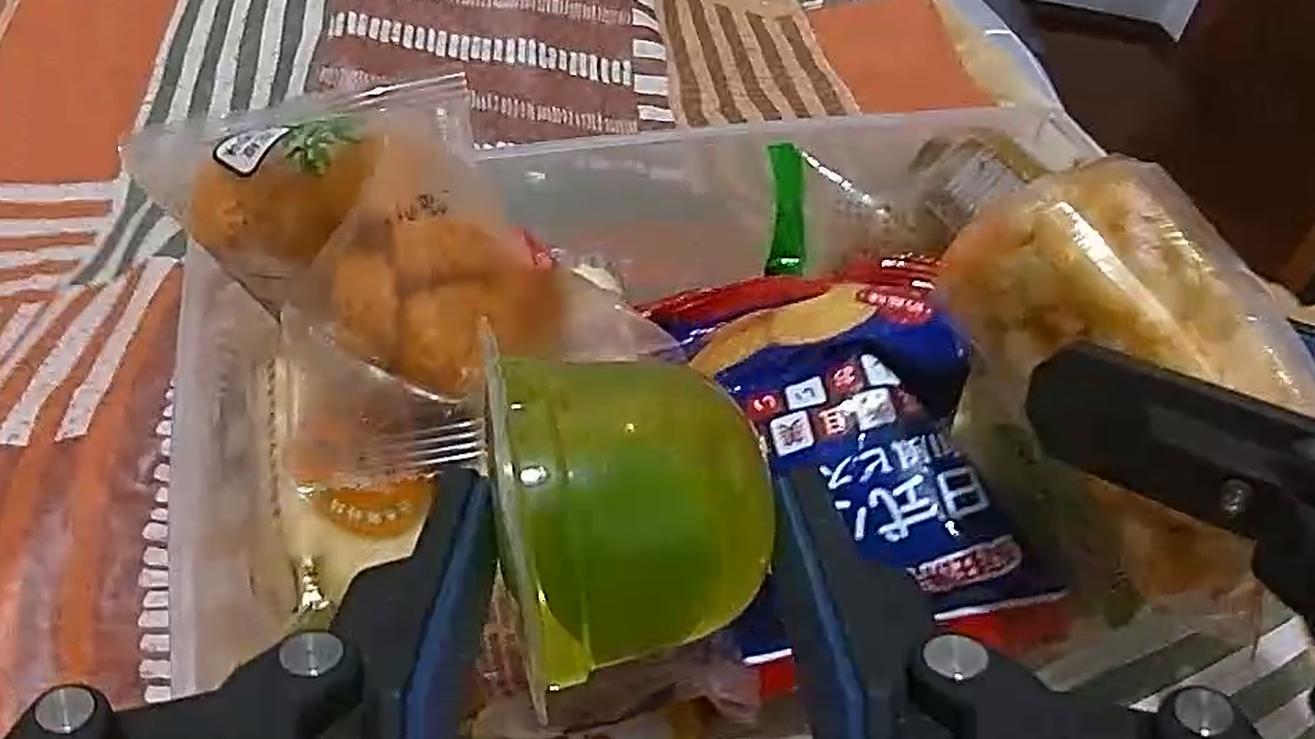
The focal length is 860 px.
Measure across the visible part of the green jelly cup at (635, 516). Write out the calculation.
Real size: about 4.0 cm
Edges: (621, 361), (649, 655)
Size in the image = sqrt((649 - 621)^2 + (655 - 361)^2) = 295 px
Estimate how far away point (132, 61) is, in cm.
40.4
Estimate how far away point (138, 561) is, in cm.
18.4
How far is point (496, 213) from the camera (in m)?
0.165
